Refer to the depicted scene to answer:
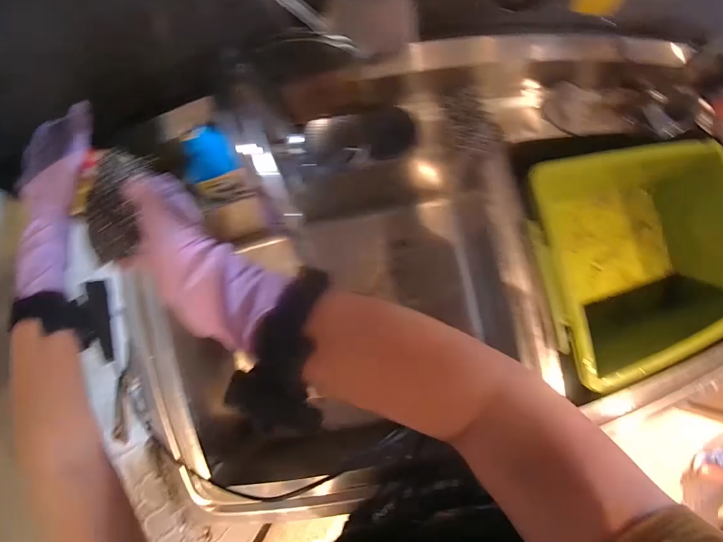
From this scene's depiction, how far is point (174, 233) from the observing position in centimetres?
26.5

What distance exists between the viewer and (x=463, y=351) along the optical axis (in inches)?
8.15

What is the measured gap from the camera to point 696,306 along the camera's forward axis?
0.636 m

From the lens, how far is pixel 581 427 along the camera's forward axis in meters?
0.176

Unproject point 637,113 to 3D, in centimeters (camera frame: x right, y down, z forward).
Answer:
(46.0, -28.2, 50.7)

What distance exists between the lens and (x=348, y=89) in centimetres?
42.6

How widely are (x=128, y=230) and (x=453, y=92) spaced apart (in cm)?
45.7

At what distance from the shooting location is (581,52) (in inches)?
17.68

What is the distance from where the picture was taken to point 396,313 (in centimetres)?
22.5

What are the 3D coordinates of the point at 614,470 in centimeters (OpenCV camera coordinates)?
(12.8, 10.5, 15.2)

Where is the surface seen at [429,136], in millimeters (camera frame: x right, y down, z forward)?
(94, -196, 539)

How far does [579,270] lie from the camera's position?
72.7cm

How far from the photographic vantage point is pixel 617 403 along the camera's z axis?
46.1 cm
